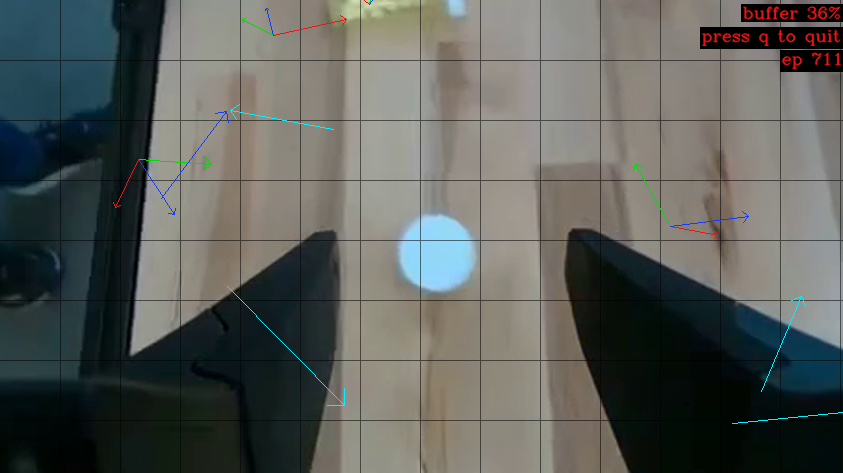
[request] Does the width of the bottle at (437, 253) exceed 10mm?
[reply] Yep
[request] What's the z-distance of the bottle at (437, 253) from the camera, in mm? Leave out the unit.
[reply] 210
